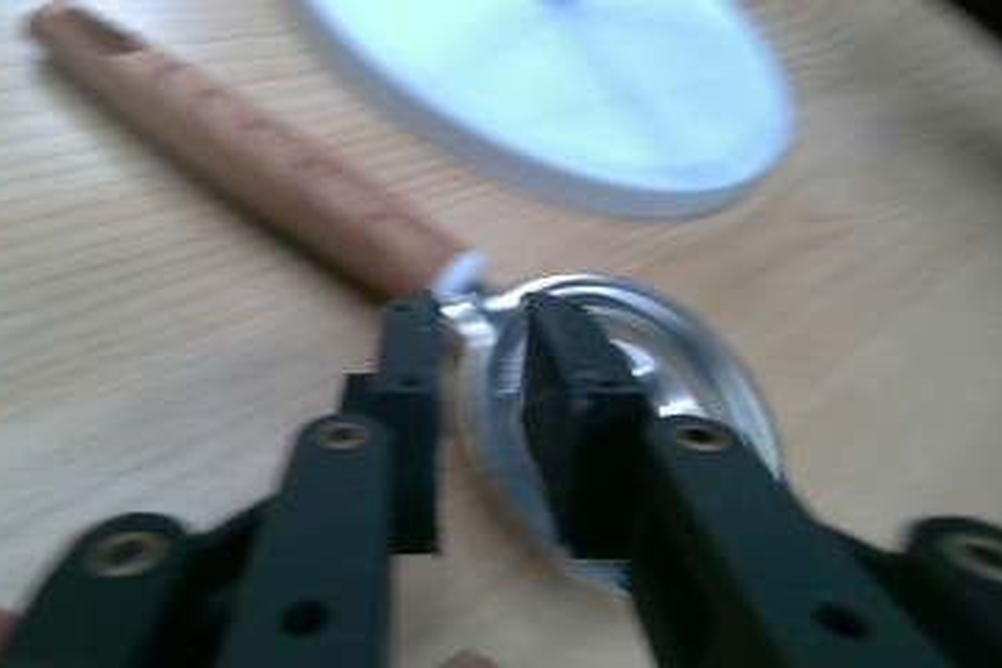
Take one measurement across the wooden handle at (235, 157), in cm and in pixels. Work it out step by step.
Physical size ~ 1.9 cm
Endpoints: (218, 184), (264, 115)
Size in pixels = sqrt((264 - 218)**2 + (184 - 115)**2) = 83 px
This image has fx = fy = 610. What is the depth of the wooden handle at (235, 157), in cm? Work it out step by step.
Distance from the camera = focal length * physical size / size in pixels = 610 * 1.9 / 83 = 14.0 cm
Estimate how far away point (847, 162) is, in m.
0.255
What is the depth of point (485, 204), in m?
0.170
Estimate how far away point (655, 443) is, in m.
0.071
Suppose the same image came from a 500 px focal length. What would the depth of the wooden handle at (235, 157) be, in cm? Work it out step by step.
Distance from the camera = focal length * physical size / size in pixels = 500 * 1.9 / 83 = 11.4 cm
